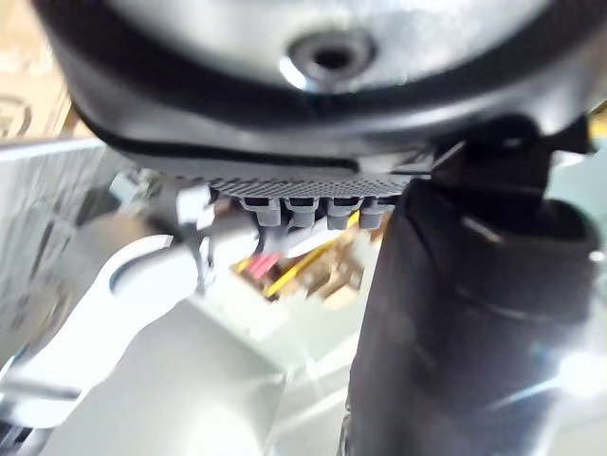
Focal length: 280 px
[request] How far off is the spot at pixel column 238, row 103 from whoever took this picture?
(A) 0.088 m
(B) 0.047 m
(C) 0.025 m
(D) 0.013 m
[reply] (B)
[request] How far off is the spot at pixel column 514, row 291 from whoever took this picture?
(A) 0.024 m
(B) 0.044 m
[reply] (B)
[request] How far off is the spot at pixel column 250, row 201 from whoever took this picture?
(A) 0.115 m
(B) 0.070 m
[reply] (A)
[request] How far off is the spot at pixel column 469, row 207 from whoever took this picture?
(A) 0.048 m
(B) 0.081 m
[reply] (A)
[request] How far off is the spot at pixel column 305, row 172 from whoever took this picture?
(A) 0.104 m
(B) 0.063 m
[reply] (B)
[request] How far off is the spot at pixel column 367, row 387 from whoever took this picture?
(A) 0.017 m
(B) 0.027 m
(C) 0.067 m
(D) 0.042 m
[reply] (C)
